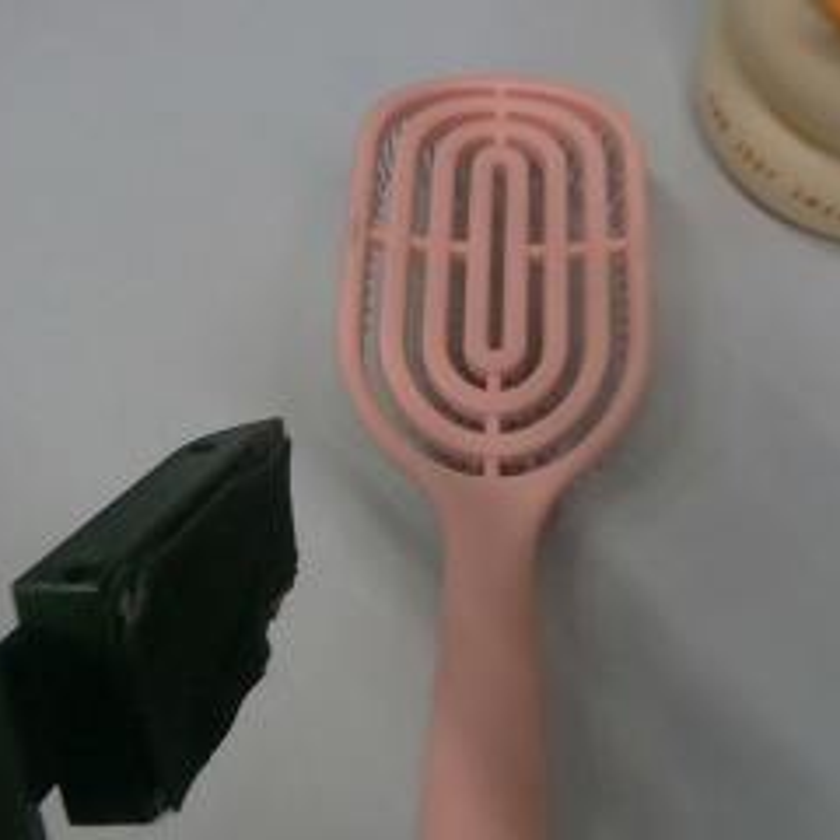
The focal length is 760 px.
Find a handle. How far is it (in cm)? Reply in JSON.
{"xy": [484, 803], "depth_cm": 14.9}
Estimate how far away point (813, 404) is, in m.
0.207
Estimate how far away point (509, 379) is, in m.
0.179
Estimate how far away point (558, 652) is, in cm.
18.5
